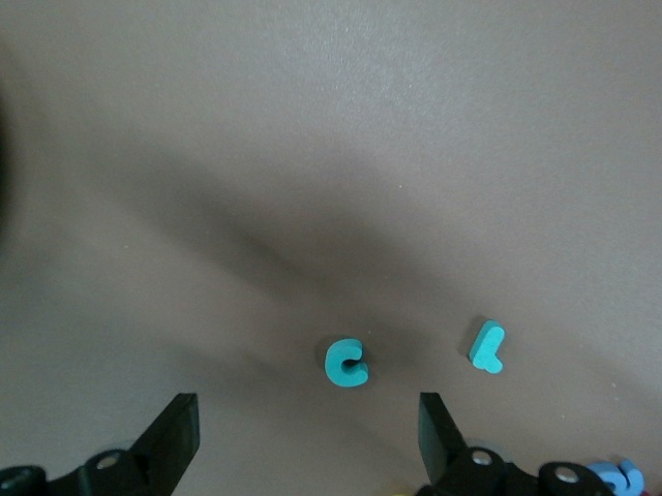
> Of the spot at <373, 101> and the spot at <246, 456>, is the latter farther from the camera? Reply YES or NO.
YES.
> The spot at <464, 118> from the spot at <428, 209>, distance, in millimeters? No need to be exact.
Roughly 45 millimetres.
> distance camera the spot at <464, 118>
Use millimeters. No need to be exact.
Roughly 185 millimetres.
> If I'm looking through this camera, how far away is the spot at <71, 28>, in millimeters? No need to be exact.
Roughly 178 millimetres.
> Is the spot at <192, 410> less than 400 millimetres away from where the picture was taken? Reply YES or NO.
YES.
